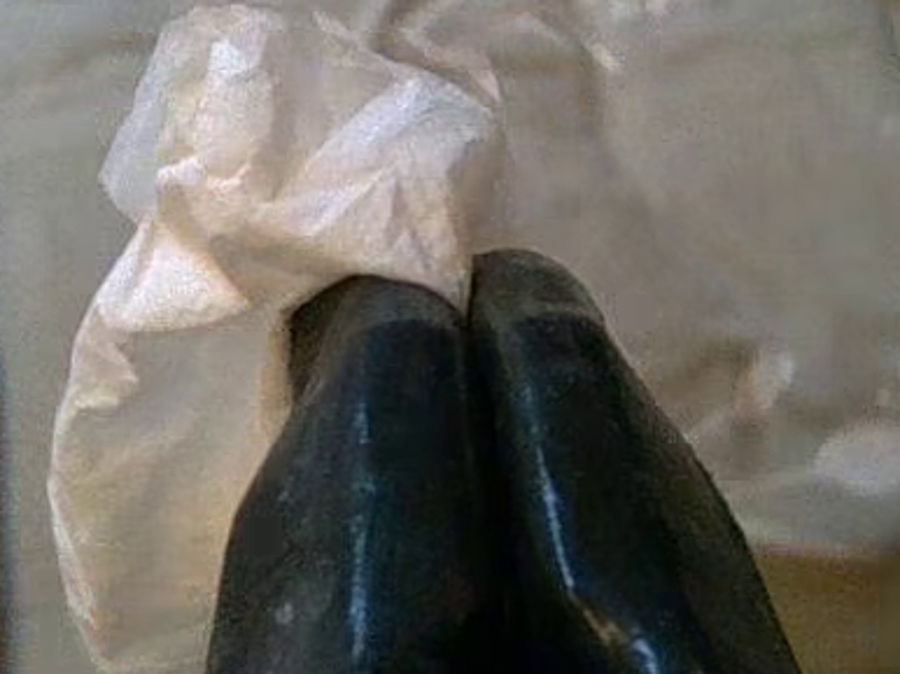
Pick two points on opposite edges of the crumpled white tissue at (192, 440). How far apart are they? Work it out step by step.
Real size ≈ 8.0 cm
Edges: (98, 656), (365, 47)
Size in pixels = √((365 - 98)² + (656 - 47)²) = 665 px
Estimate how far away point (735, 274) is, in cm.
32.9
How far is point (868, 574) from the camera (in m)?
0.29
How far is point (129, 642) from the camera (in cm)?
10.9
